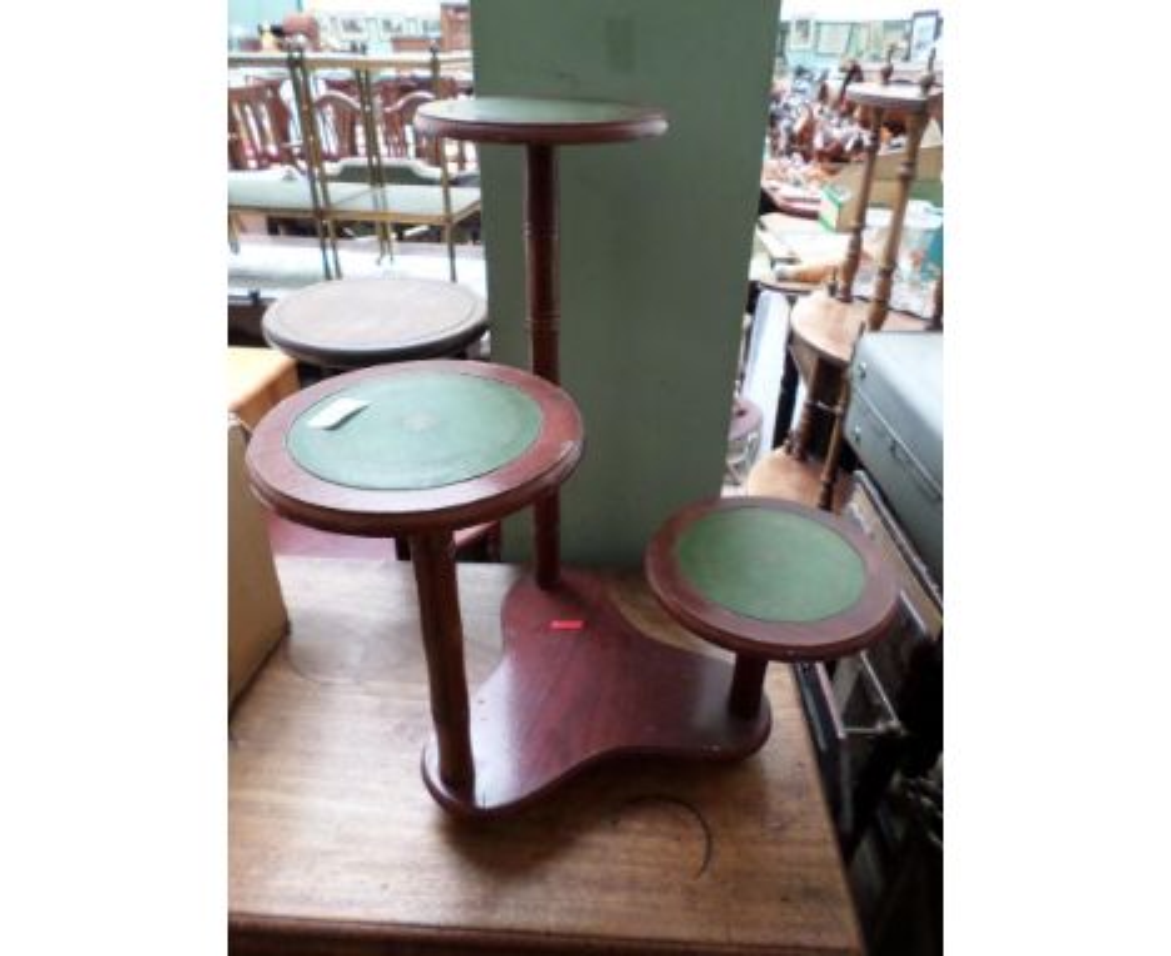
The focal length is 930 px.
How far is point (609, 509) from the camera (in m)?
1.439
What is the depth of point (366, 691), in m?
1.238
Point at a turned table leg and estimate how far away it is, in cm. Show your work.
Position in the image: (541, 321)
Endpoints: (541, 146), (546, 586)
Size in pixels = sqrt((546 - 541)**2 + (586 - 146)**2) = 440 px
Physical size ~ 51.3 cm
Distance from the camera = focal length * physical size / size in pixels = 930 * 51.3 / 440 = 108.4 cm
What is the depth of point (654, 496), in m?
1.420
